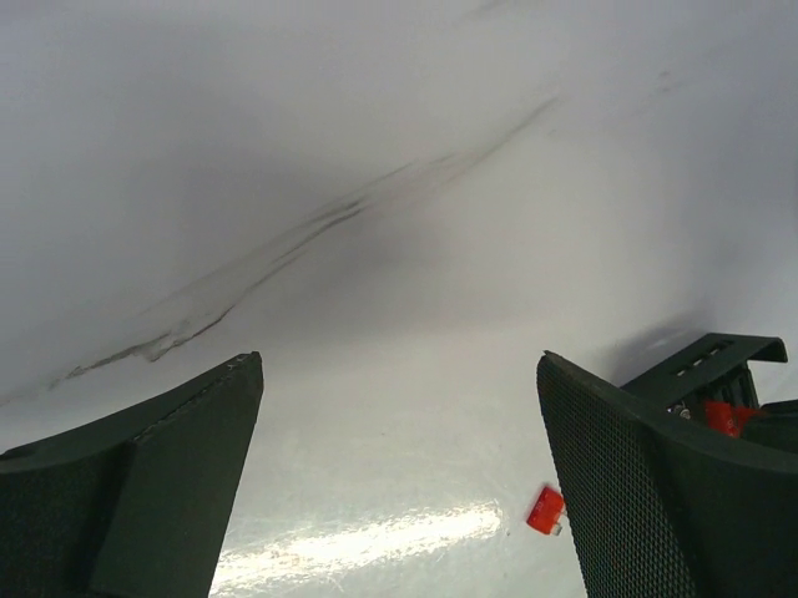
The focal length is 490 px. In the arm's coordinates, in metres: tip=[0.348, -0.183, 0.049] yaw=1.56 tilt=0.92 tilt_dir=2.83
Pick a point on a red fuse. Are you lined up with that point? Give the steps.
Red fuse: pixel (550, 507)
Spot straight below the gripper: (343, 346)
Error right in the image: about 0.096 m
Error up in the image: about -0.077 m
Image right, in the arm's axes = (cos(yaw), sin(yaw)) = (cos(1.56), sin(1.56)) = (0.011, 1.000)
Image up, in the arm's axes = (-sin(yaw), cos(yaw)) = (-1.000, 0.011)
Move = error right * image right + error up * image up = 0.096 * (0.011, 1.000) + (-0.077) * (-1.000, 0.011) = (0.078, 0.095) m
Target = tip + move = (0.348, -0.183) + (0.078, 0.095) = (0.426, -0.088) m
Length of the move = sqrt(0.078^2 + 0.095^2) = 0.123 m
Lined up (within 0.02 m)? 0.123 >= 0.02, so no
